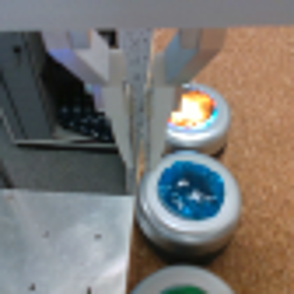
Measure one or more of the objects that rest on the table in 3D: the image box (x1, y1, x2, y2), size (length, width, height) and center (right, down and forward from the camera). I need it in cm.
round silver tin: [136, 150, 242, 256], [6.4, 6.2, 4.3], [2.7, 4.2, 24.3] cm
round silver tin: [164, 84, 231, 154], [6.1, 4.2, 4.1], [4.2, -1.3, 28.9] cm

